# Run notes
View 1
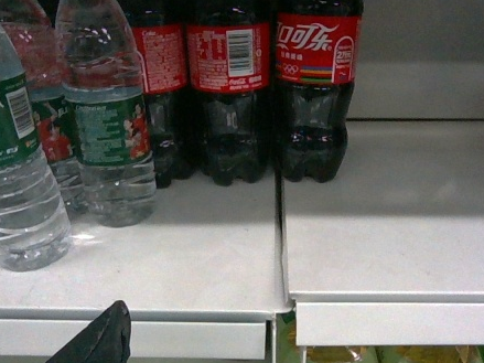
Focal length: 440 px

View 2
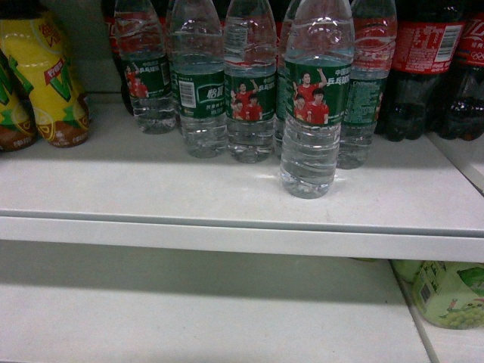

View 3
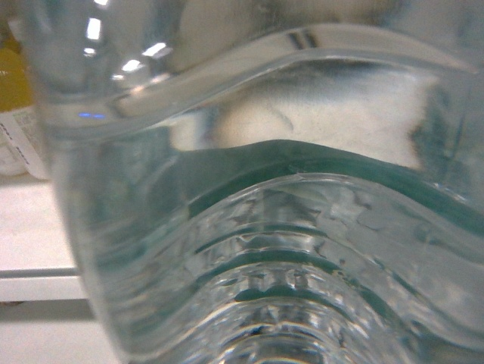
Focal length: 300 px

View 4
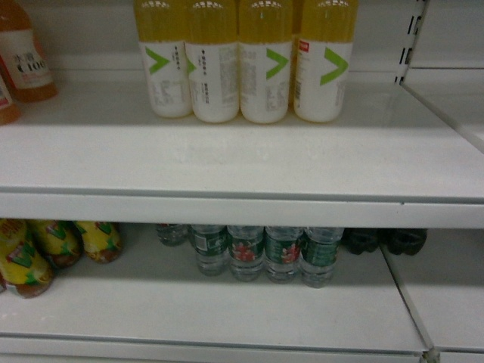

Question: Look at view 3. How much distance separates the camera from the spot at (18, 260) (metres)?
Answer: 0.31

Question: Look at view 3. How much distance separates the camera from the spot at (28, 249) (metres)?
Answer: 0.32

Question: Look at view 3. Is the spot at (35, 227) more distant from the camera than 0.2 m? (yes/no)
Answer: yes

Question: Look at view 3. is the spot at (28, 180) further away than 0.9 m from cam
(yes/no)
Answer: no

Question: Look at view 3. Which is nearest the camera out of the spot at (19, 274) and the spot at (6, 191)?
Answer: spot at (19, 274)

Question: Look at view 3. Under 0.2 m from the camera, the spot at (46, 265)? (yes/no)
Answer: no

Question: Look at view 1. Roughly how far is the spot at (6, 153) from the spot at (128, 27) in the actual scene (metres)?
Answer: 0.13

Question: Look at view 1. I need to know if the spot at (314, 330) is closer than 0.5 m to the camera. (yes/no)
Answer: yes

